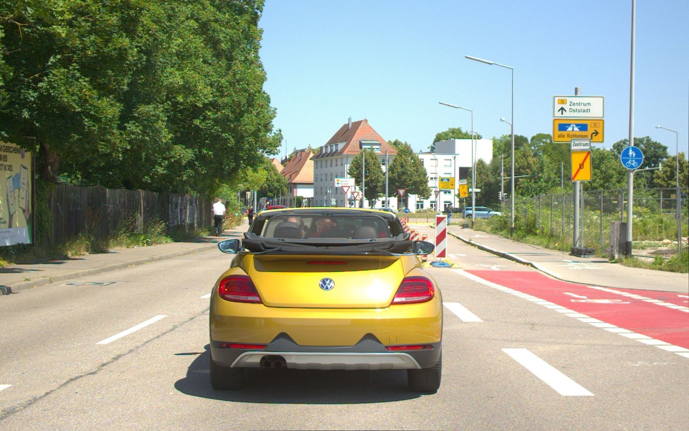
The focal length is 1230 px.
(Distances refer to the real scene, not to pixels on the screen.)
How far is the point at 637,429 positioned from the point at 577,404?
1064 mm

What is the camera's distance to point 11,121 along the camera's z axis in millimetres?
26589

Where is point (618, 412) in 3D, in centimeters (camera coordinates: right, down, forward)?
(207, 150, 922)

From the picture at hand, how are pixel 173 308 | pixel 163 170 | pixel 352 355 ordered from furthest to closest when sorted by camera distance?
pixel 163 170
pixel 173 308
pixel 352 355

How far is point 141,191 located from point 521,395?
40010mm

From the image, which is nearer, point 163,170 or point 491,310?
point 491,310

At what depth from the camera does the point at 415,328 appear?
8509mm

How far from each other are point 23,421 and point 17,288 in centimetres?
1312

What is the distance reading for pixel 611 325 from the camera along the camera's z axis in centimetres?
1626

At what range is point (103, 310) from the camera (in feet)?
59.0

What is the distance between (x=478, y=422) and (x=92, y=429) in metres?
2.68

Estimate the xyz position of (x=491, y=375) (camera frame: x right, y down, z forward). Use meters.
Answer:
(1.35, 1.48, 11.18)

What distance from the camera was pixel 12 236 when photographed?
1134 inches

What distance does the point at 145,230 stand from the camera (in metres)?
44.2

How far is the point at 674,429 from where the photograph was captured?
8.57 meters

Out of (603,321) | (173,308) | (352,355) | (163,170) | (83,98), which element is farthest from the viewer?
(163,170)

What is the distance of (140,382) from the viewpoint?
34.8 ft

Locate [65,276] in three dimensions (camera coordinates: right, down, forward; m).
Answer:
(-5.70, 1.34, 25.29)

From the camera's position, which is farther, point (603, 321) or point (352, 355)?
point (603, 321)

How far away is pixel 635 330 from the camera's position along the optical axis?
15.5 metres

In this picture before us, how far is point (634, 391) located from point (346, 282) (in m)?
3.10

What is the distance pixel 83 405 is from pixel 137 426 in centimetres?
103

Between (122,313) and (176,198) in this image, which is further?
(176,198)
